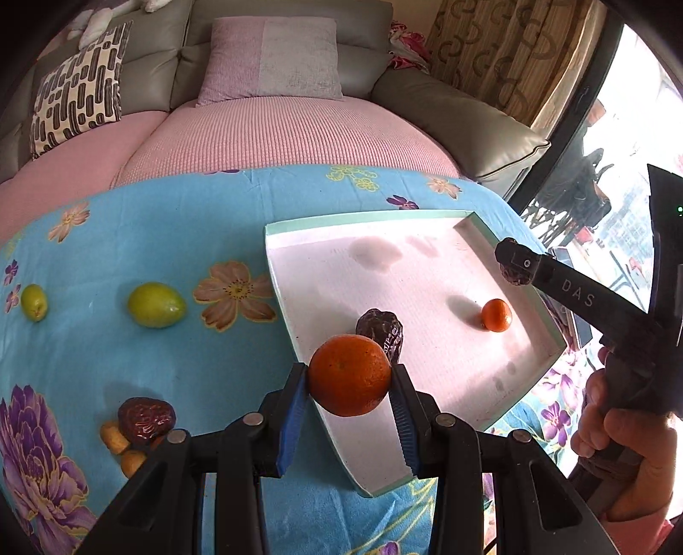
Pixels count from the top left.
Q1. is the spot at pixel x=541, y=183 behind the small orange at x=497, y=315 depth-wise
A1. Yes

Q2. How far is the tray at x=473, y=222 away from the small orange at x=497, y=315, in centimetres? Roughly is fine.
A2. 17 cm

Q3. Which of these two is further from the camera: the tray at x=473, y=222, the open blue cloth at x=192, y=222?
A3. The tray

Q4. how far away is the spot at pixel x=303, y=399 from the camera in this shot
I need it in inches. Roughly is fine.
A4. 4 in

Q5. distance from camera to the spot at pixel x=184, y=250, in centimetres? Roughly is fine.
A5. 23 cm

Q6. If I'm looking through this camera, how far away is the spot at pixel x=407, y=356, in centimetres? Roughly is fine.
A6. 22 cm

